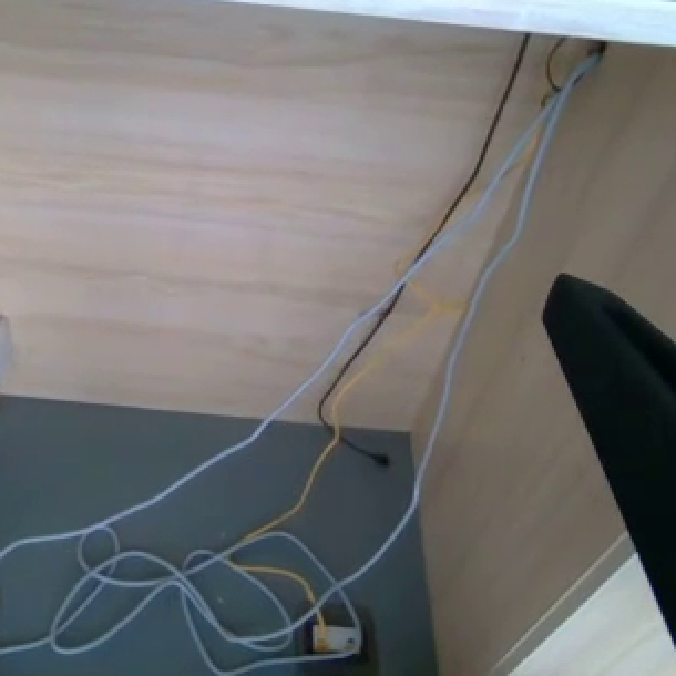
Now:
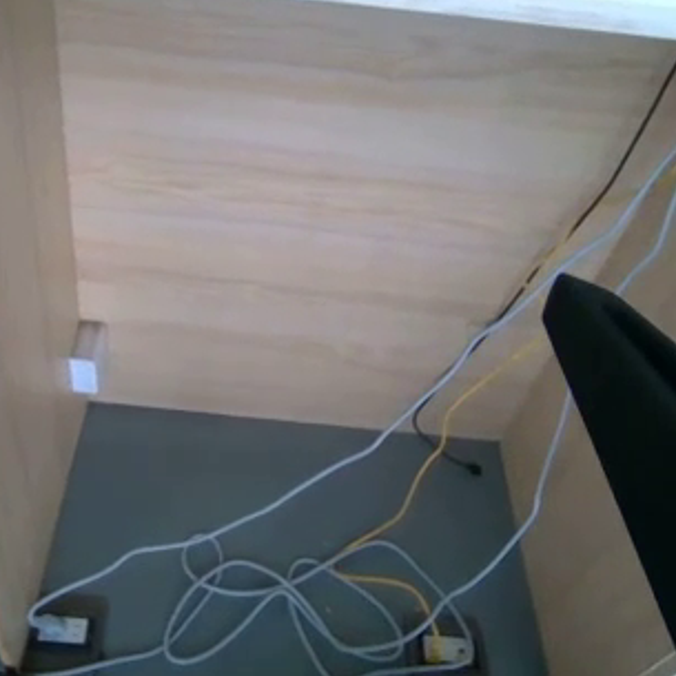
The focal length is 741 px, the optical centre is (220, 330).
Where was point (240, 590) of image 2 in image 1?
[132, 581]
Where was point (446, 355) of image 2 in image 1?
[343, 346]
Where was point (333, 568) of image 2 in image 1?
[228, 559]
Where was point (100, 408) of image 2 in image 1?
[11, 402]
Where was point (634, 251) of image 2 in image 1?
[497, 237]
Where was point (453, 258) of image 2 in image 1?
[335, 248]
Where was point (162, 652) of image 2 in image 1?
[48, 643]
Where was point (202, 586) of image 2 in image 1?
[95, 576]
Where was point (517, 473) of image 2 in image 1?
[420, 464]
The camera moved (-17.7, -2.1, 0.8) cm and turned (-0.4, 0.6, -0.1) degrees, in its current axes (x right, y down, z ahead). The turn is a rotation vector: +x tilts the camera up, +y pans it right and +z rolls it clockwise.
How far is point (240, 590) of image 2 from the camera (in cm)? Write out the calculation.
In image 1: (132, 581)
Lens distortion: small
With the camera's turn undone = (132, 581) rotated by (0.4, -0.6, 0.1) degrees = (124, 575)
Disparity in x = 124 - 240 = -116 px
Pixels from centre = 124 - 220 = -96 px
Depth = (focal length * move right - pixels from centre * move ahead) / disparity = (741 * (-17.7) - (-96) * 0.8) / (-116) = (-13115.7 - (-76.8)) / (-116) = -13038.9 / (-116) = 112.4 cm
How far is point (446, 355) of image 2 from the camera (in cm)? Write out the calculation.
In image 1: (343, 346)
Lens distortion: small
With the camera's turn undone = (343, 346) rotated by (0.4, -0.6, 0.1) degrees = (335, 341)
Disparity in x = 335 - 446 = -111 px
Pixels from centre = 335 - 220 = 115 px
Depth = (focal length * move right - pixels from centre * move ahead) / disparity = (741 * (-17.7) - 115 * 0.8) / (-111) = (-13115.7 - 92) / (-111) = -13207.7 / (-111) = 119.0 cm
